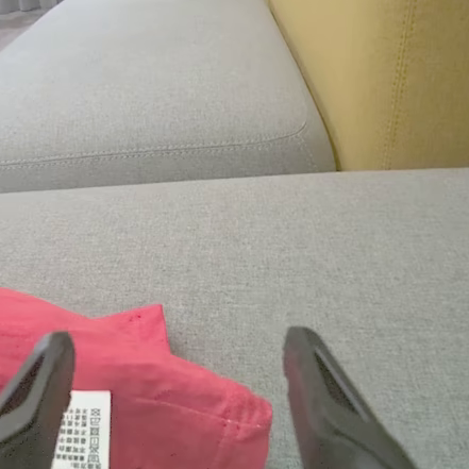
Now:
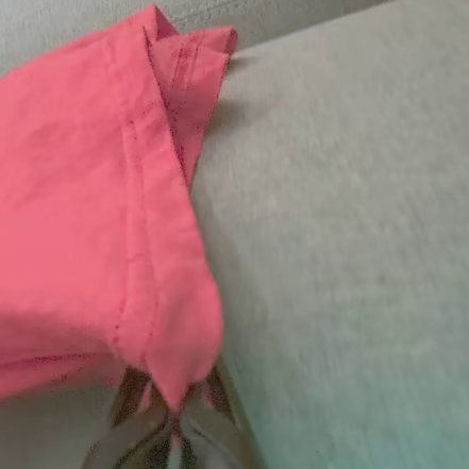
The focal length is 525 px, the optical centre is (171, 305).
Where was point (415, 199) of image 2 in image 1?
[269, 260]
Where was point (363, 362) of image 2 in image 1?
[232, 309]
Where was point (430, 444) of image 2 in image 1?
[248, 333]
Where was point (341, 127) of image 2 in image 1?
[250, 227]
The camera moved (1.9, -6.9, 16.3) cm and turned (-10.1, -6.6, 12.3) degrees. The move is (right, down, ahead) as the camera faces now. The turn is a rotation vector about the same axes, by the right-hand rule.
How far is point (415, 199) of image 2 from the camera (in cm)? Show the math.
Match in image 1: (269, 260)
Lens distortion: small
With the camera's turn undone = (269, 260) rotated by (10.1, 6.6, -12.3) degrees = (315, 134)
Shift in x = 315 - 415 = -100 px
Pixels from centre = 315 - 171 = 144 px
Depth = (focal length × move right - pixels from centre × move ahead) / shift = (525 × 1.9 - 144 × 16.3) / (-100) = (997.5 - 2347.2) / (-100) = -1349.7 / (-100) = 13.5 cm
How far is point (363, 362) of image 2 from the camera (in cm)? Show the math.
Match in image 1: (232, 309)
Lens distortion: small
With the camera's turn undone = (232, 309) rotated by (10.1, 6.6, -12.3) degrees = (285, 195)
Shift in y = 195 - 362 = -167 px
Pixels from centre = 195 - 305 = -110 px
Depth = (focal length × move down - pixels from centre × move ahead) / shift = (525 × (-6.9) - (-110) × 16.3) / (-167) = (-3622.5 - (-1793)) / (-167) = -1829.5 / (-167) = 11.0 cm
